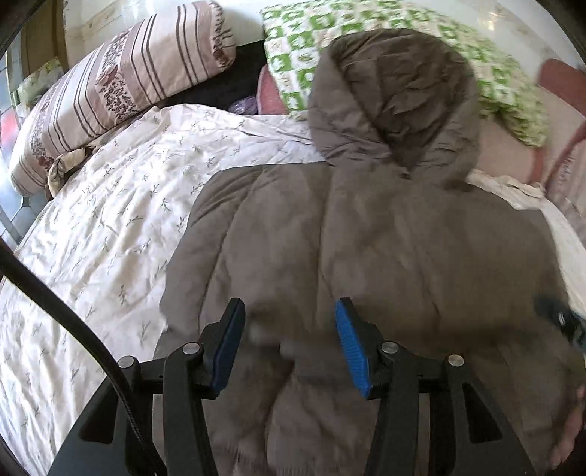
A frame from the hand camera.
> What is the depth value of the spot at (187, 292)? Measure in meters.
0.138m
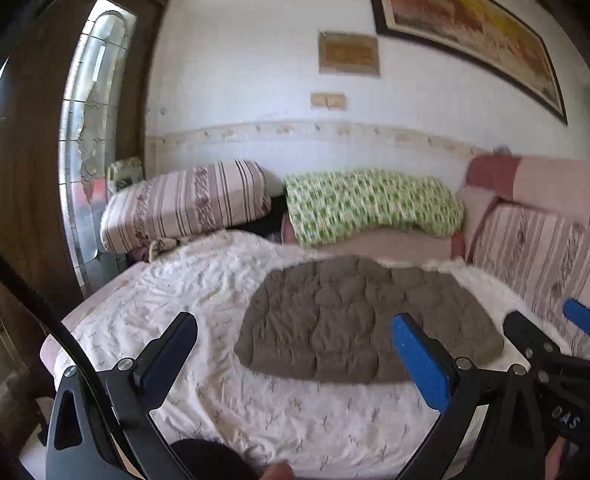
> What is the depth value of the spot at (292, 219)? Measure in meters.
0.852m
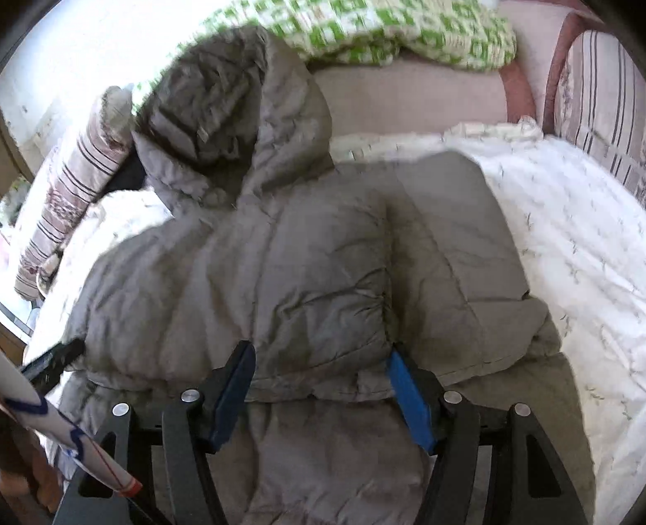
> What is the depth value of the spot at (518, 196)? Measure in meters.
0.222m
